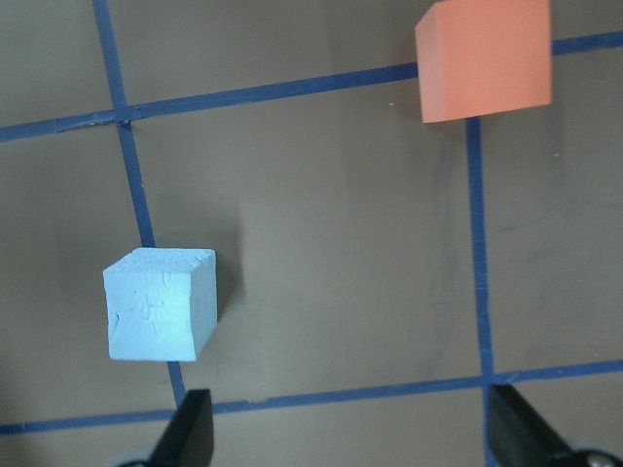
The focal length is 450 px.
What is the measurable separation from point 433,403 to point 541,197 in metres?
0.176

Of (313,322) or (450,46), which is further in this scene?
(313,322)

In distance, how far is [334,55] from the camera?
0.998ft

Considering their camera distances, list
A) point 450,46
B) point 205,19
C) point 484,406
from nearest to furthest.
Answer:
1. point 450,46
2. point 205,19
3. point 484,406

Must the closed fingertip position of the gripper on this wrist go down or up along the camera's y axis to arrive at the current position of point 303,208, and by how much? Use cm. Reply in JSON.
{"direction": "up", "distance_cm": 7.6}

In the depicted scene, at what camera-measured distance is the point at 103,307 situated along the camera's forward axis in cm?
35.1

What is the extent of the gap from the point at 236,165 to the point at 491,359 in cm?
24.0

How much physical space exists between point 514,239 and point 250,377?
225 millimetres

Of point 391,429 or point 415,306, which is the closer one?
point 415,306

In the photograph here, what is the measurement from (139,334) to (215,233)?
3.45 inches

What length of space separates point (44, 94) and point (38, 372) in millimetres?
218

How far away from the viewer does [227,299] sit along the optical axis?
344mm

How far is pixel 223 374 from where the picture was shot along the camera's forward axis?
35.8 cm

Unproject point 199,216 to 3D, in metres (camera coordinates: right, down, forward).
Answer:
(-0.084, -0.013, 0.332)

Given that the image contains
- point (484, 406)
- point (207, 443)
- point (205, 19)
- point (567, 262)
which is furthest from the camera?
point (484, 406)

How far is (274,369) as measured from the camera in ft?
1.165

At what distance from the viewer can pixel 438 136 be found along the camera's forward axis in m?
0.312

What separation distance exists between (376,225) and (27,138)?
25.9 cm

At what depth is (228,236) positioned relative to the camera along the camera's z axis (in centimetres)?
33.4

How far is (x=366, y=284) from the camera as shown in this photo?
0.337 meters

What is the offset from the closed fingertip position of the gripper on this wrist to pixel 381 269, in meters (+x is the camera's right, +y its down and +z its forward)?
(0.038, -0.031, 0.174)

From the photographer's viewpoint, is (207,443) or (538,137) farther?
(538,137)

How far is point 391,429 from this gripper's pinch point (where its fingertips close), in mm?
230

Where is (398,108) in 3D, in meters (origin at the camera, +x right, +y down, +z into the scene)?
(0.058, -0.086, 0.309)

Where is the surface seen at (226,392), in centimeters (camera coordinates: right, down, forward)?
(-7.0, 12.7, 36.2)

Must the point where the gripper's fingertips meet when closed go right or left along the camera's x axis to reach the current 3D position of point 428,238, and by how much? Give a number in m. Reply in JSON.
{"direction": "right", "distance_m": 0.072}

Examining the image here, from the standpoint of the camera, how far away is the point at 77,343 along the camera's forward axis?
1.177 feet
